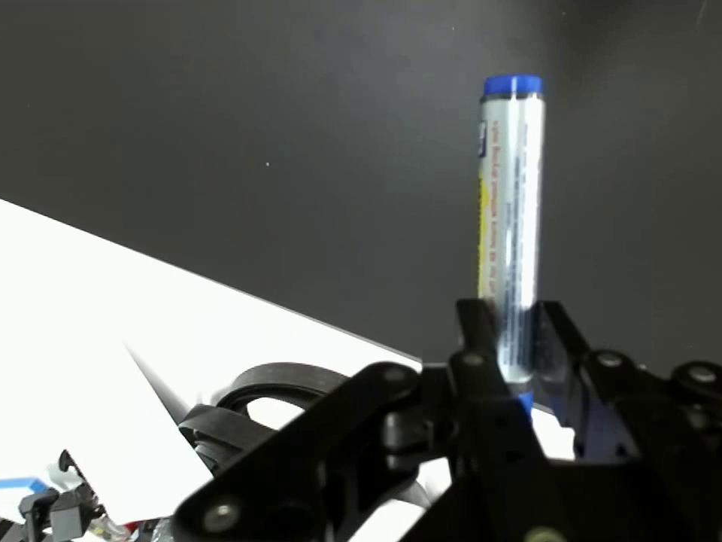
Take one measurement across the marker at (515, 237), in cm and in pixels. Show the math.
Actual size ≈ 1.7 cm
Opposite edges: (480, 236), (538, 238)
Size in pixels = √((538 - 480)² + (238 - 236)²) = 58 px
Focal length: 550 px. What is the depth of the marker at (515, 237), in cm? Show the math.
Distance = focal length × actual size / size in pixels = 550 × 1.7 / 58 = 16.1 cm
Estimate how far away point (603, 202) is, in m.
0.342
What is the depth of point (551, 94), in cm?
30.5
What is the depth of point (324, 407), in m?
0.108
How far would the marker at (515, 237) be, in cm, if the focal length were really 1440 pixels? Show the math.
Distance = focal length × actual size / size in pixels = 1440 × 1.7 / 58 = 42.2 cm
